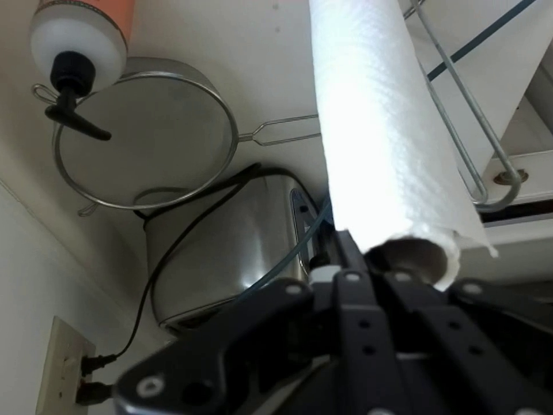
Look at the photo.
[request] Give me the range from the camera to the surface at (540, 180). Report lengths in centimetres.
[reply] The surface at (540, 180) sits about 95.4 cm away.
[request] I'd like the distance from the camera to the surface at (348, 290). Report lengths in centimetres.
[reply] Somewhere near 11.9 cm.
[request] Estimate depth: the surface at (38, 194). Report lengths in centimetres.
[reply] Depth: 47.6 cm.
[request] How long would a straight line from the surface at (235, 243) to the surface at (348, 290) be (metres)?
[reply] roughly 0.445 m
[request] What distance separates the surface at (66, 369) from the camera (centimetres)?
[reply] Looks like 53.3 cm.
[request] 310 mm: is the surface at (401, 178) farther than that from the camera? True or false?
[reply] false
